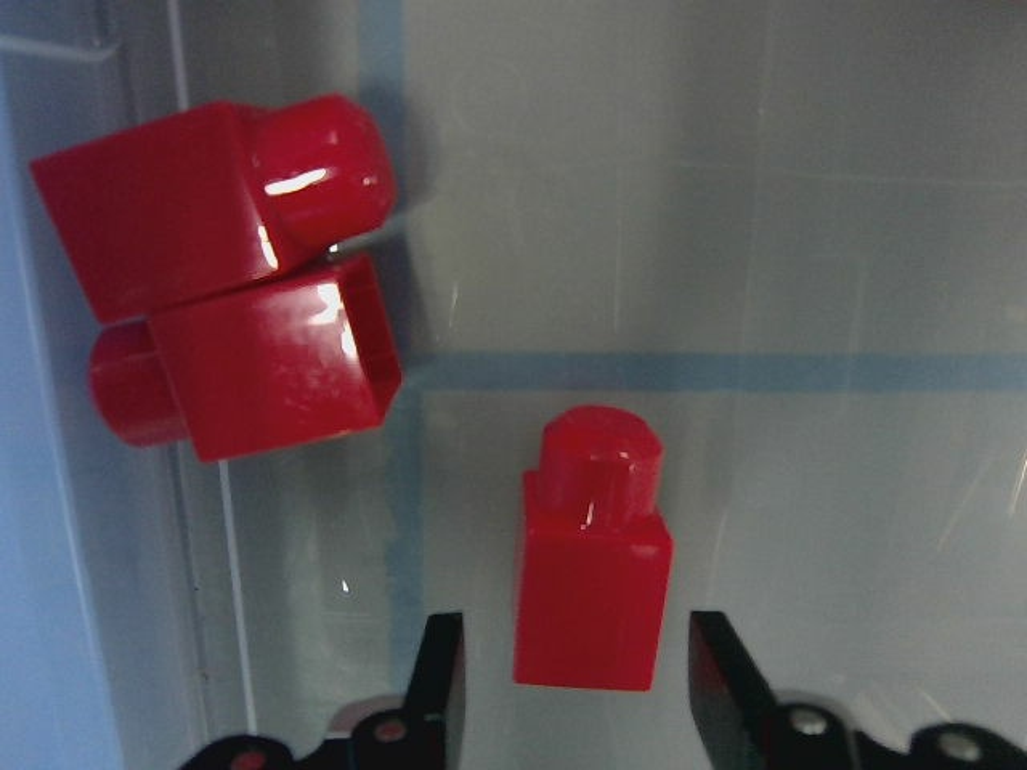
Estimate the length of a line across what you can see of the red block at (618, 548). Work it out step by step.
Physical span ≈ 3.0 cm
Edges: (523, 543), (672, 551)
Apparent span = sqrt((672 - 523)^2 + (551 - 543)^2) = 149 px
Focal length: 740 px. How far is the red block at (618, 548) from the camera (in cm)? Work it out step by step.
Distance from the camera = focal length * physical span / apparent span = 740 * 3.0 / 149 = 14.9 cm
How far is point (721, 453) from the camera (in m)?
0.183
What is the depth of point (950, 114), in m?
0.161
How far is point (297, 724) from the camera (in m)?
0.200
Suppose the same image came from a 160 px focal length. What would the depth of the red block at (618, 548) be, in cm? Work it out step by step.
Distance from the camera = focal length * physical span / apparent span = 160 * 3.0 / 149 = 3.2 cm
